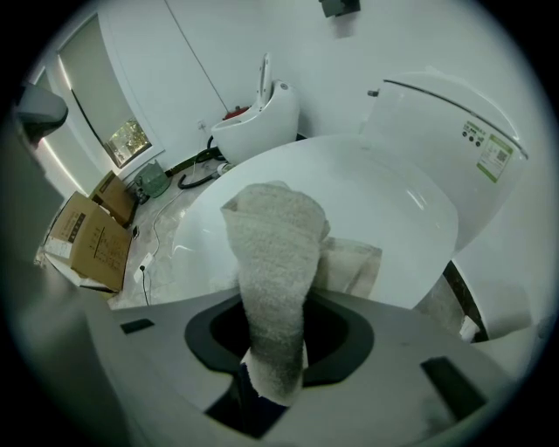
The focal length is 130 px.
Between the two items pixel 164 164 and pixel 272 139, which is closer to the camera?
pixel 272 139

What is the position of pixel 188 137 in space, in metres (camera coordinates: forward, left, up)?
(1.282, 1.101, 0.971)

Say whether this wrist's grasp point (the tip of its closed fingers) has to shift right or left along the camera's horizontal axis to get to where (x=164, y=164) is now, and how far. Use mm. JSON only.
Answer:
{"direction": "left", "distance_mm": 1487}

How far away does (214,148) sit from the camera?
1.268 m

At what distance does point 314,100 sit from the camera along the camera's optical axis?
0.826 meters

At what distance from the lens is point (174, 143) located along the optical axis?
1.244 m

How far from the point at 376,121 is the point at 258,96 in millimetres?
1046

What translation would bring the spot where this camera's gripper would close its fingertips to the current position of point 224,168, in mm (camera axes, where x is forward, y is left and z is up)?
(919, 440, 462)

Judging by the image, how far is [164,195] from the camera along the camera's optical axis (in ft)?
3.897

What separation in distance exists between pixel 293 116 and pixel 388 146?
771 mm

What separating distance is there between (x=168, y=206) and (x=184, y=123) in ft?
3.292

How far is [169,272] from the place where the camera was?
63.0cm

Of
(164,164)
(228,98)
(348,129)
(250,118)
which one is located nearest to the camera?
(348,129)

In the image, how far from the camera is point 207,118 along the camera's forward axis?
1228 mm

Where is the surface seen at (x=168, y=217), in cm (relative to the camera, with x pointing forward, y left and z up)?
(94.5, 95.1, -1.1)

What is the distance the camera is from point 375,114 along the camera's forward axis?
0.872ft

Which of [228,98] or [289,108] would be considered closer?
[289,108]

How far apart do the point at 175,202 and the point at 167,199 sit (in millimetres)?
219

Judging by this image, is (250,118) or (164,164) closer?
(250,118)

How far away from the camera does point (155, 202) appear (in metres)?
1.142

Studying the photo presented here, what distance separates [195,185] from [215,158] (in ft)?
1.631

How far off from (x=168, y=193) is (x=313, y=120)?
1.651m

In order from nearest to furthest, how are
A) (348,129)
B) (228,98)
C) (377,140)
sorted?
(377,140) → (348,129) → (228,98)

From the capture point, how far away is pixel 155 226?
90.8cm

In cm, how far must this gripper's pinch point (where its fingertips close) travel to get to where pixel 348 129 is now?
100.0

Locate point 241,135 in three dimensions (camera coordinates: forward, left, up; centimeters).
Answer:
(79.9, 24.9, 55.3)
